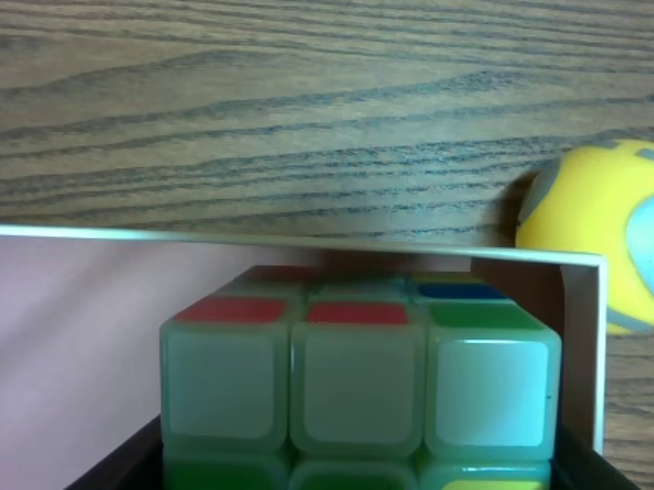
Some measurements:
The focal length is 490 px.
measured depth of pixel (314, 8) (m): 0.181
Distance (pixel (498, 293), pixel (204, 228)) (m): 0.118
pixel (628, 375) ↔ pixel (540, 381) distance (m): 0.140
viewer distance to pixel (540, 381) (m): 0.065
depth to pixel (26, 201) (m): 0.184
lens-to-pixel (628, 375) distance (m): 0.175
